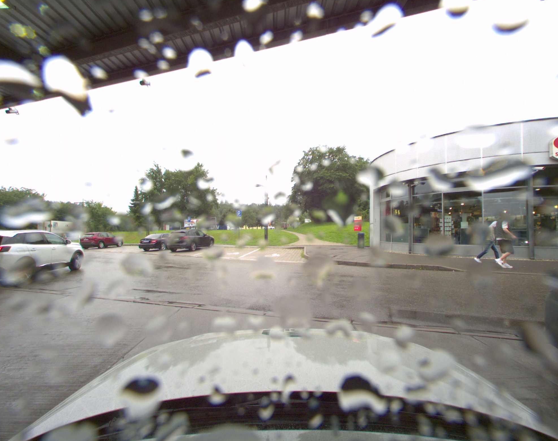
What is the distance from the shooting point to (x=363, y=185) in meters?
43.5

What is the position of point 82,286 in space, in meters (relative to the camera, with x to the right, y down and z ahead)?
(-5.46, 1.82, 7.61)

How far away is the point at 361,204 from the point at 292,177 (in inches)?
529

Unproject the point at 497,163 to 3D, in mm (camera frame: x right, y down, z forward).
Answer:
(8871, -2268, 11043)

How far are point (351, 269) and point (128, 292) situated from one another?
6.87 meters

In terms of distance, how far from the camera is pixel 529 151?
1064 cm

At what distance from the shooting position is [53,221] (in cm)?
6517

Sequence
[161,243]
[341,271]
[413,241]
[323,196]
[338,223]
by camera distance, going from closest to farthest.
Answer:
[341,271]
[413,241]
[161,243]
[338,223]
[323,196]

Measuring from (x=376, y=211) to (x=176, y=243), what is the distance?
1390 cm

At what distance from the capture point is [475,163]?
37.7ft

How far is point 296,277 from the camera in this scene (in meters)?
8.28

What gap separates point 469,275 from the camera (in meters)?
8.31

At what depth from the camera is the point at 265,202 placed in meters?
23.4

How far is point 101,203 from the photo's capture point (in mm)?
78757

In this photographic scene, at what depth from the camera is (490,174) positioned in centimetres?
1217

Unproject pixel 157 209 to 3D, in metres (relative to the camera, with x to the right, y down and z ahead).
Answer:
(-23.59, -2.06, 53.38)

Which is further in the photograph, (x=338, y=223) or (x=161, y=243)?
(x=338, y=223)

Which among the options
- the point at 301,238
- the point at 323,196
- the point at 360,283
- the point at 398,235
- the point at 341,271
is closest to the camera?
the point at 360,283

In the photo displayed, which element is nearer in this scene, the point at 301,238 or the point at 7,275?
the point at 7,275

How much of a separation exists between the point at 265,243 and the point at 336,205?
22.2 meters

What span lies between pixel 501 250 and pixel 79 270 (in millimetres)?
15542

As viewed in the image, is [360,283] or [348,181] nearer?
[360,283]

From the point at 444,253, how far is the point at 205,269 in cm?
1064
